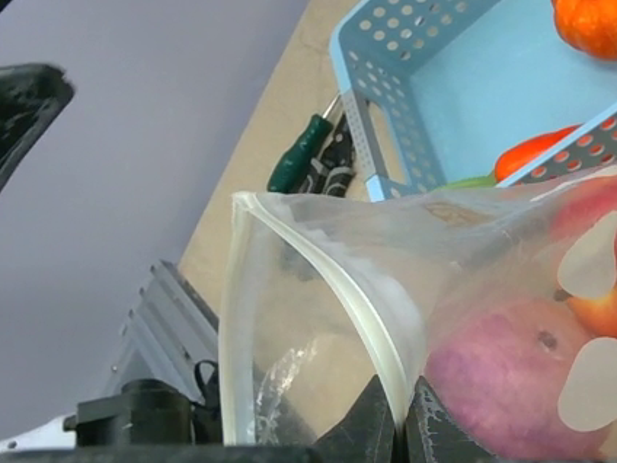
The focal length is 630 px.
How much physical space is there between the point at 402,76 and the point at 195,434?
1.064 feet

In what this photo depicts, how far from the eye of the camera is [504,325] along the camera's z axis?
0.497ft

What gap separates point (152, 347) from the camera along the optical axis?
0.730 metres

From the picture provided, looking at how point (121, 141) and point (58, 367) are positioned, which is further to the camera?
point (58, 367)

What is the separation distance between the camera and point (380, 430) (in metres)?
0.101

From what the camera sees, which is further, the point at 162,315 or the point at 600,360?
the point at 162,315

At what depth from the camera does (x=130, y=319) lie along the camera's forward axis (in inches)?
30.64

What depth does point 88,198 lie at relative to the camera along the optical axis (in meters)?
0.697

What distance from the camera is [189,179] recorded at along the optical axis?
742 mm

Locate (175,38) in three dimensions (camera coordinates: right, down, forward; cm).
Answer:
(-13.2, -19.6, 67.0)

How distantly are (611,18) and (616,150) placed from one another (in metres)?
0.081

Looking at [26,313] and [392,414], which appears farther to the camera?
[26,313]

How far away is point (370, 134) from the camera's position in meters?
0.432

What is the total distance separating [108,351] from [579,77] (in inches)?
24.04

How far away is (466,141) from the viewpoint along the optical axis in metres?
0.464

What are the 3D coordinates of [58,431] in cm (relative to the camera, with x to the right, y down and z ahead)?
(-16.9, 13.8, 46.6)

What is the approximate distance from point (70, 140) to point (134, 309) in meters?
0.215
